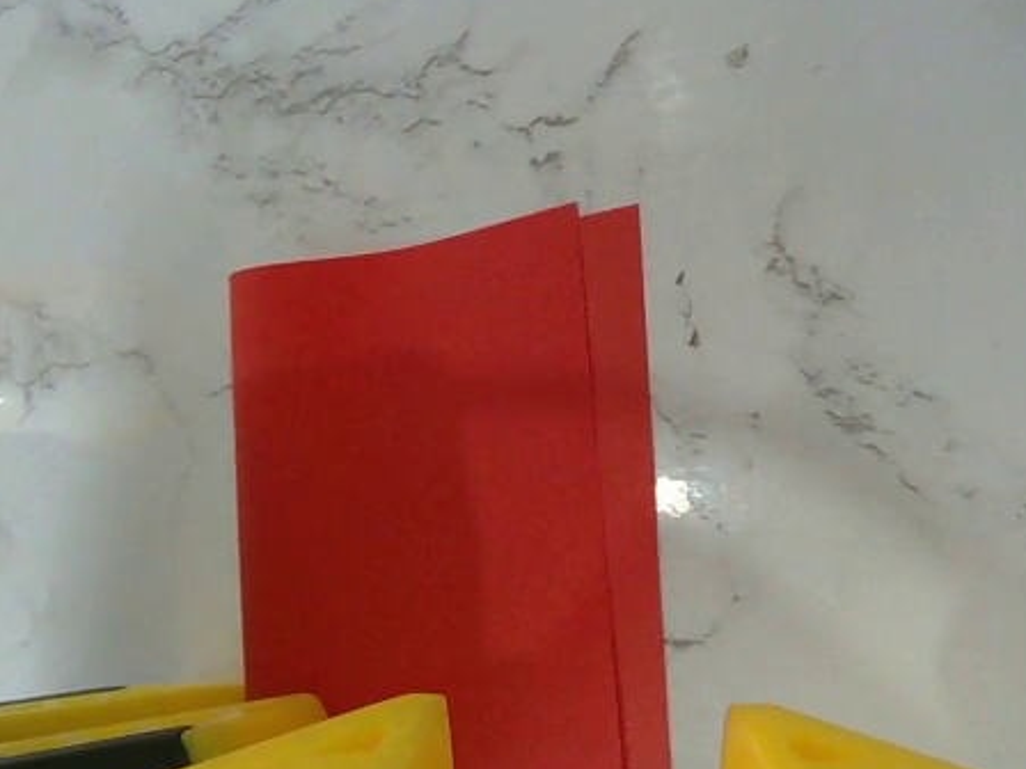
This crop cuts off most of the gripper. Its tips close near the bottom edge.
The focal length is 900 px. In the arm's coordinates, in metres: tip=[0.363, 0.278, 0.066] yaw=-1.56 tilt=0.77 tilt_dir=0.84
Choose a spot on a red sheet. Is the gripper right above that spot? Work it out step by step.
Red sheet: pixel (443, 534)
Where the gripper would land: (792, 656)
Error right in the image ≈ -0.071 m
Error up in the image ≈ 0.015 m
Image right, in the arm's axes = (cos(yaw), sin(yaw)) = (cos(-1.56), sin(-1.56)) = (0.011, -1.000)
Image up, in the arm's axes = (-sin(yaw), cos(yaw)) = (1.000, 0.011)
Move = error right × image right + error up × image up = -0.071 × (0.011, -1.000) + 0.015 × (1.000, 0.011) = (0.014, 0.071) m
Goal = tip + move = (0.363, 0.278) + (0.014, 0.071) = (0.377, 0.349) m
Length of the move = √(0.014² + 0.071²) = 0.072 m
Lined up (within 0.02 m)? 0.072 ≥ 0.02, so no
